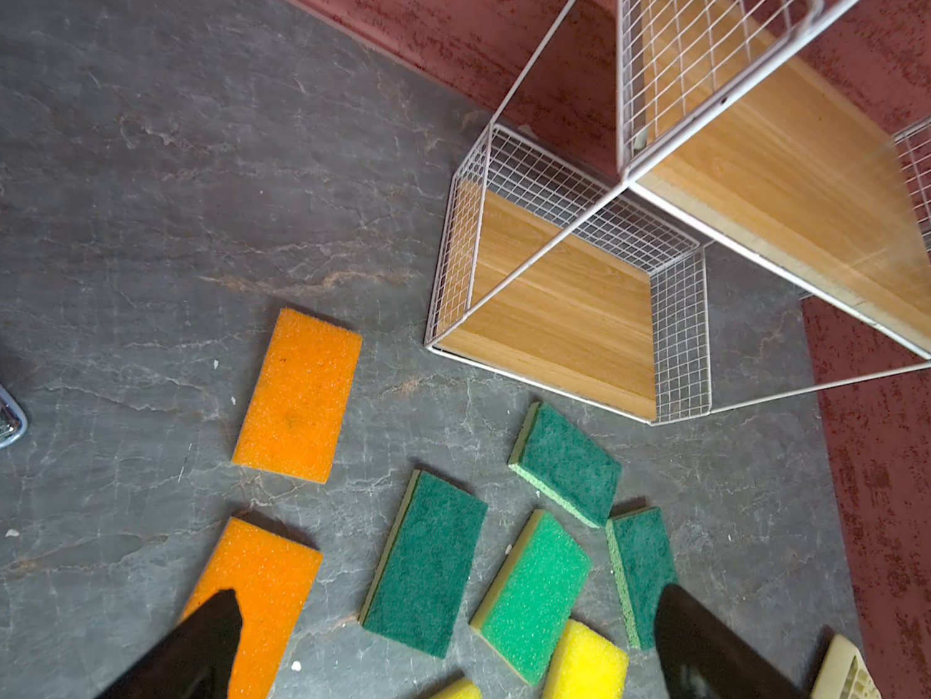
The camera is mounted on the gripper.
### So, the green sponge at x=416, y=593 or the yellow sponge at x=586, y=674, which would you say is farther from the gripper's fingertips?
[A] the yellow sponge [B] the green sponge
A

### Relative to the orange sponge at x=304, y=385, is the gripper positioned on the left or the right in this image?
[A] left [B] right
B

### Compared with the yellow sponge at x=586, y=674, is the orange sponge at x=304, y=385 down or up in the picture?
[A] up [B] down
A

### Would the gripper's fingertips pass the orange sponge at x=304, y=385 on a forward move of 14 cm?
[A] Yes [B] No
B

